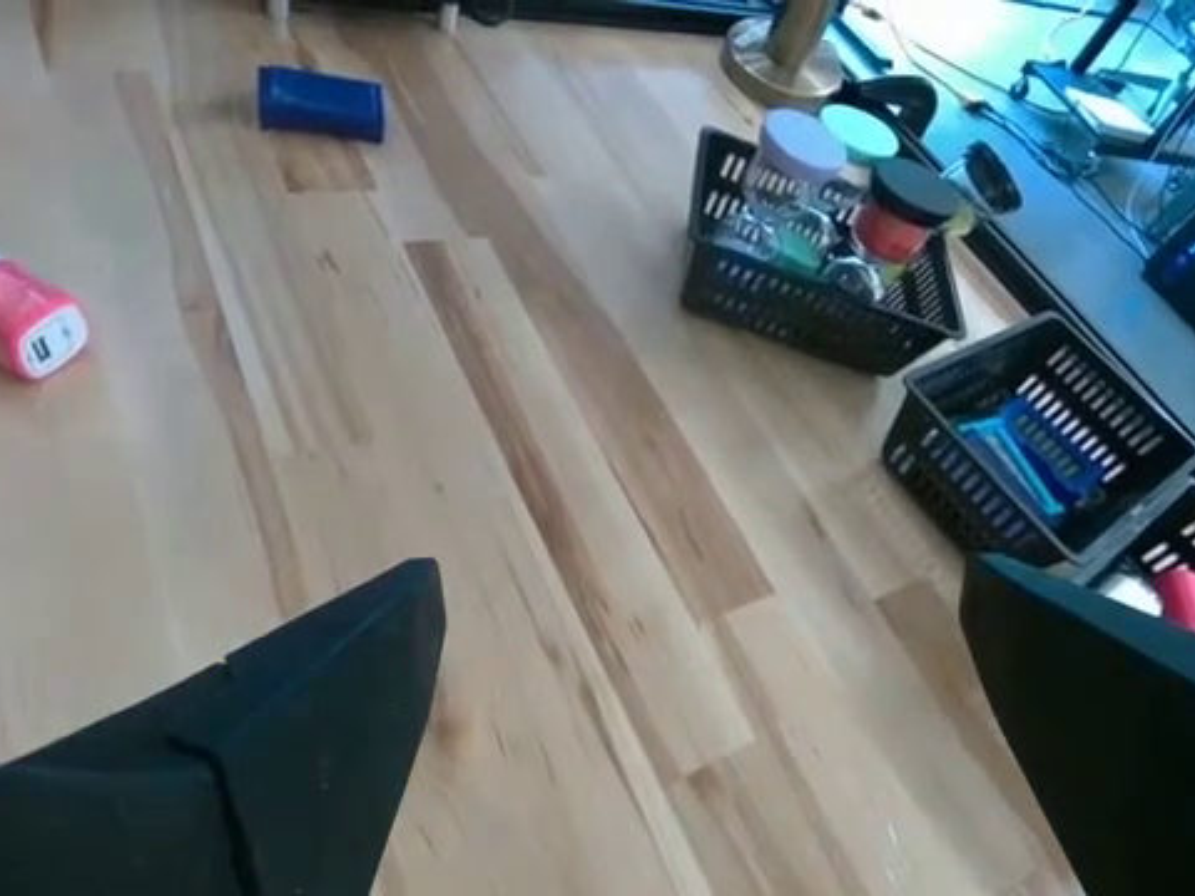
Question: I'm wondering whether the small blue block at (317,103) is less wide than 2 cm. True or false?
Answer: false

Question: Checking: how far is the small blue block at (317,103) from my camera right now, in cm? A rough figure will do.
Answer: Roughly 42 cm from the viewpoint.

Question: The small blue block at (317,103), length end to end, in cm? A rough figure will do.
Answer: About 6 cm, I think.

